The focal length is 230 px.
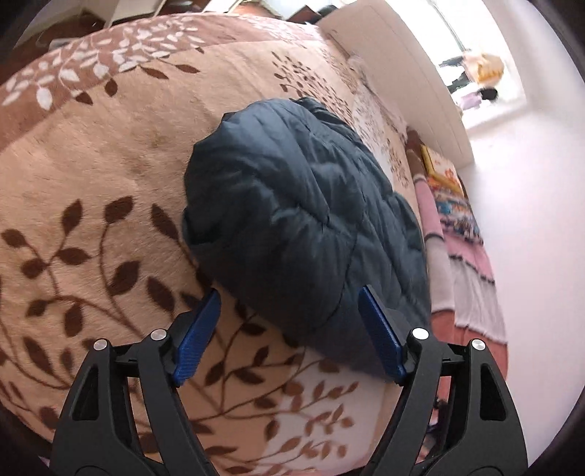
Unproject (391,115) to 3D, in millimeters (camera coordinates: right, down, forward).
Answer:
(688, -799, 1243)

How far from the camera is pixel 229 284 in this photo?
0.494 feet

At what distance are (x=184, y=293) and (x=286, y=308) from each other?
0.07m

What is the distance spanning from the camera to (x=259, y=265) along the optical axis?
14.2cm

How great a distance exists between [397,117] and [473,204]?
0.96 meters

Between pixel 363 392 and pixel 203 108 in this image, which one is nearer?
pixel 203 108

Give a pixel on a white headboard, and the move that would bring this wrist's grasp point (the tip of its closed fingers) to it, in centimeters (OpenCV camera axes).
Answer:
(413, 84), offset (95.2, -118.0, 109.7)

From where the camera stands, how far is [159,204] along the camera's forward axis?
0.478 ft

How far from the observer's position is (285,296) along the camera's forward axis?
0.497 feet

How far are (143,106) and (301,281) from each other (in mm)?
208

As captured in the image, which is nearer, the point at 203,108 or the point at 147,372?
the point at 147,372

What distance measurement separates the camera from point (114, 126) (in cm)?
12.7

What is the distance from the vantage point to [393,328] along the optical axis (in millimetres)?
74

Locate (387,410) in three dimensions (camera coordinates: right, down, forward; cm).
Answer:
(18.1, 32.6, 28.5)

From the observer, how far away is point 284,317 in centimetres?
16.2

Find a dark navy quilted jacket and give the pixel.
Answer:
(292,219)

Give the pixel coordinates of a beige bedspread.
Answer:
(91, 175)

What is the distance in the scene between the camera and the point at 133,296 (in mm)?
114

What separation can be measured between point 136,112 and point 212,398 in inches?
9.69

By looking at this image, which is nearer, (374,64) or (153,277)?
(153,277)
